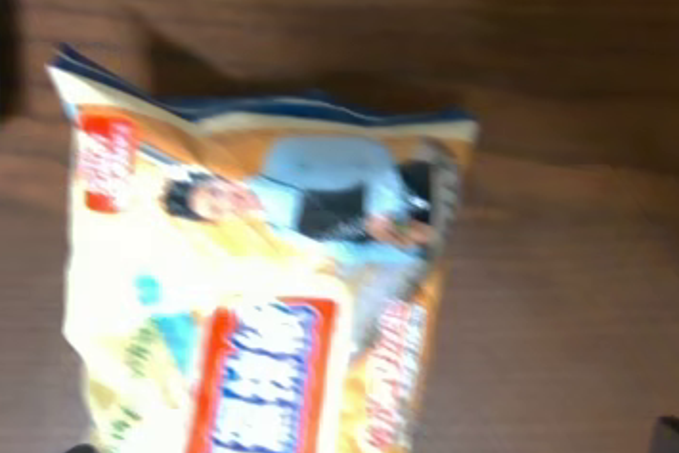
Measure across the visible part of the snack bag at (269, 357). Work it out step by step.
True size ≈ 11.4 cm
Edges: (65, 325), (420, 382)
Size in the image = √((420 - 65)² + (382 - 325)²) = 360 px
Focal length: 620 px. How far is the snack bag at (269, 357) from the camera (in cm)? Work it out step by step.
Distance = focal length · true size / size in the image = 620 · 11.4 / 360 = 19.6 cm
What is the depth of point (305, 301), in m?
0.190
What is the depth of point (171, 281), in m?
0.187
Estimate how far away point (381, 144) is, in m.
0.190
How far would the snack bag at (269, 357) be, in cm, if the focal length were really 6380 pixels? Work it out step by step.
Distance = focal length · true size / size in the image = 6380 · 11.4 / 360 = 202.0 cm
